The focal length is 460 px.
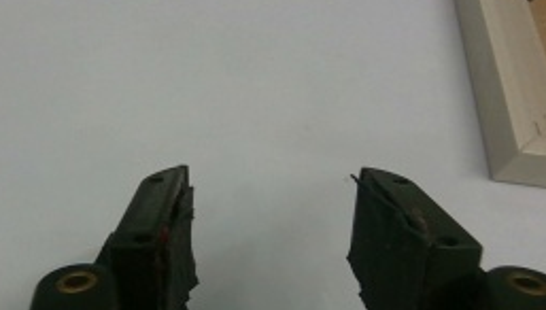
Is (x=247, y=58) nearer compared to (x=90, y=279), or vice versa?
(x=90, y=279)

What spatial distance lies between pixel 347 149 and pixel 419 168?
0.028 m

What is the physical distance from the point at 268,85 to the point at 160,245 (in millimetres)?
136

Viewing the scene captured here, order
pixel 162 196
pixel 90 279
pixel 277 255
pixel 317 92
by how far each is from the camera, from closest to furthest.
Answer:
pixel 90 279
pixel 162 196
pixel 277 255
pixel 317 92

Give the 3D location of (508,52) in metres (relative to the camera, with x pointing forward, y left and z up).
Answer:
(0.208, -0.099, 0.043)

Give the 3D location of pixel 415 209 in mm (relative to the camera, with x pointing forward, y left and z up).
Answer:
(87, -26, -10)

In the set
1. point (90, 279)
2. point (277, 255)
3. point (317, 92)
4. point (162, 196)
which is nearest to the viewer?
point (90, 279)

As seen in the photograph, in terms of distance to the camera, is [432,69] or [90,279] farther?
[432,69]

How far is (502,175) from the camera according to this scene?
0.600 feet

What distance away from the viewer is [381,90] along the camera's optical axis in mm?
207

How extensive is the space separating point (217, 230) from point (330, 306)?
45mm

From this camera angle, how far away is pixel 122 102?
0.610 feet

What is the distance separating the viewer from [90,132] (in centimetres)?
17.5

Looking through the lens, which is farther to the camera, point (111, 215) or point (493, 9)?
point (493, 9)

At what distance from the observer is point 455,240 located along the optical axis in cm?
7.7

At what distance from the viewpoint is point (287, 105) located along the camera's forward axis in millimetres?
196

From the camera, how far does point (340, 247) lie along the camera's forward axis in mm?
159

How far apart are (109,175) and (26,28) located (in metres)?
0.094

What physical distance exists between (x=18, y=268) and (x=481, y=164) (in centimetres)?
17.4

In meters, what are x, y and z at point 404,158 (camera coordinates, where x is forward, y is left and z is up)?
(0.186, -0.051, -0.002)

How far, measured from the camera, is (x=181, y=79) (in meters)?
0.198

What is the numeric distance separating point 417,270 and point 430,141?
0.408 ft

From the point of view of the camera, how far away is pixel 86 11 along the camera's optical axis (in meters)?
0.217
